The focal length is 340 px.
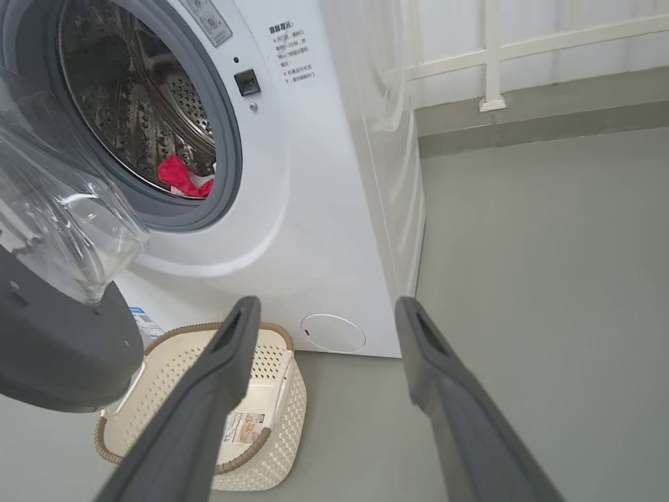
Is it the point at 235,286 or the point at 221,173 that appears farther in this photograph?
the point at 235,286

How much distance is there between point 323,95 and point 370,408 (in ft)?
1.423

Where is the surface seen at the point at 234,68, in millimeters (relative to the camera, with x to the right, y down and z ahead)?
(-95, -173, 321)

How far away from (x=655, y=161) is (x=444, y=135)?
48.0cm

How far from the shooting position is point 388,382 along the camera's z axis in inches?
21.30

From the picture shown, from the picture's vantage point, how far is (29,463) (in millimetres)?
613

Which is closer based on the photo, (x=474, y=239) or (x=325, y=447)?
(x=325, y=447)

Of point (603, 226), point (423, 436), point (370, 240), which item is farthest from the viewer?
point (603, 226)

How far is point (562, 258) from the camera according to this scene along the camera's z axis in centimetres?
63.3

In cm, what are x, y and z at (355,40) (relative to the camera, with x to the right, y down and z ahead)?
(1.9, -19.7, 32.3)

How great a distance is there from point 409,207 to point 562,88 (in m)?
0.807

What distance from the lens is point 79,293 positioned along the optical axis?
291mm

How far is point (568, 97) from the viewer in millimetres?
977

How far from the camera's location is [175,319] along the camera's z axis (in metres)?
0.659

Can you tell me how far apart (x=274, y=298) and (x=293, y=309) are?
0.034 metres

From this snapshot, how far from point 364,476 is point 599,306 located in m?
0.432

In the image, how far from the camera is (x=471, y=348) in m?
0.547

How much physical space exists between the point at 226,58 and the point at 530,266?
23.45 inches

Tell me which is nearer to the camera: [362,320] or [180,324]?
[362,320]

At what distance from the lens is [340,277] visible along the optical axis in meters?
0.450

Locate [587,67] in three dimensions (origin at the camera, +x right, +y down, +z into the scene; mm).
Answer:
(738, -534, 1019)

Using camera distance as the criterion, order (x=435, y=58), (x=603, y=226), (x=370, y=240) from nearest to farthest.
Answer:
(x=370, y=240)
(x=603, y=226)
(x=435, y=58)

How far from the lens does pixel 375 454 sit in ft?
1.523
